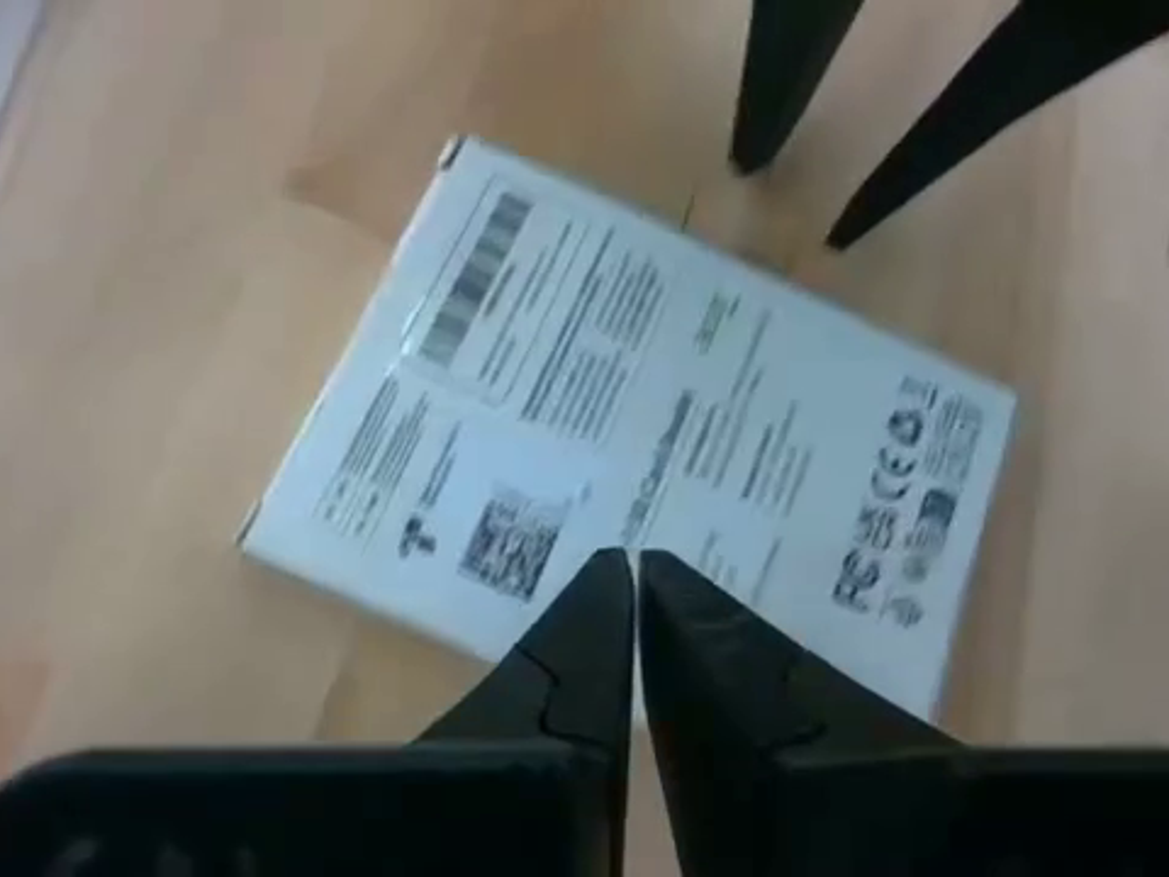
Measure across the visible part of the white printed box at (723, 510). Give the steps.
Actual span ≈ 12.6 cm
Edges: (352, 341), (957, 616)
Span in the image = √((957 − 352)² + (616 − 341)²) = 665 px
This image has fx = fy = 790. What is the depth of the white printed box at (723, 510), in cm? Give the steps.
Distance from the camera = focal length × actual span / span in the image = 790 × 12.6 / 665 = 15.0 cm
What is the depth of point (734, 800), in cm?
6.5
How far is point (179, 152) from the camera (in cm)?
15.3
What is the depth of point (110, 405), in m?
0.140
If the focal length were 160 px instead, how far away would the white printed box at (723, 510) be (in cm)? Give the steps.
Distance from the camera = focal length × actual span / span in the image = 160 × 12.6 / 665 = 3.0 cm
